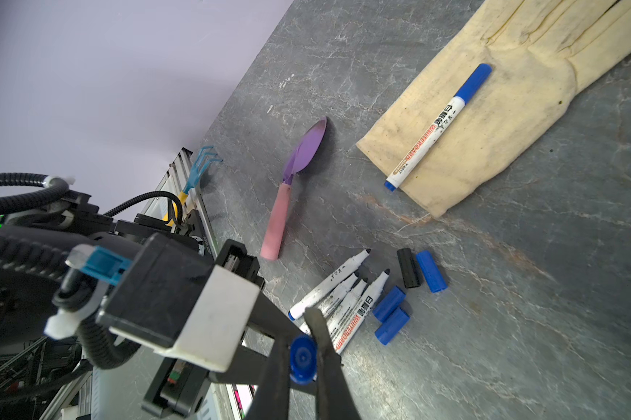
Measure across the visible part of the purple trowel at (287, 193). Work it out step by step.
Actual span ≈ 19.1 cm
Opposite edges: (264, 258), (313, 125)
Span in pixels = √((313 - 264)² + (258 - 125)²) = 142 px
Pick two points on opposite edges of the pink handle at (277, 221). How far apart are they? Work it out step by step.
Actual span ≈ 9.9 cm
Opposite edges: (268, 259), (286, 184)
Span in pixels = √((286 - 268)² + (259 - 184)²) = 77 px
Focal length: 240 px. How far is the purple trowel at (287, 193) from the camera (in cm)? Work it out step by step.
Distance from the camera = focal length × actual span / span in pixels = 240 × 19.1 / 142 = 32.3 cm
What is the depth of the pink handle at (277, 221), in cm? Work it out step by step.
Distance from the camera = focal length × actual span / span in pixels = 240 × 9.9 / 77 = 30.9 cm
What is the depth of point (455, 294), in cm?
21.2
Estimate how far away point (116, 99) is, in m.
0.528
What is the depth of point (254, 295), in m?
0.097
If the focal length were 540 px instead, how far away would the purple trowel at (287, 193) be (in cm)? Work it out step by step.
Distance from the camera = focal length × actual span / span in pixels = 540 × 19.1 / 142 = 72.6 cm
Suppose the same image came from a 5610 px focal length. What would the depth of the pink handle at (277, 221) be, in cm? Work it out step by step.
Distance from the camera = focal length × actual span / span in pixels = 5610 × 9.9 / 77 = 721.3 cm
